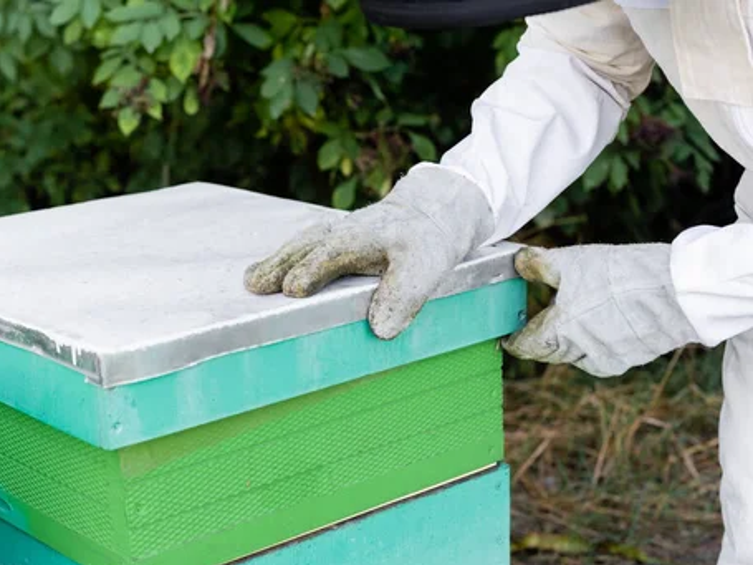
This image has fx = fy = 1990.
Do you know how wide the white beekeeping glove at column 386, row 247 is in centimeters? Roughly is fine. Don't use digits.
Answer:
eleven centimetres
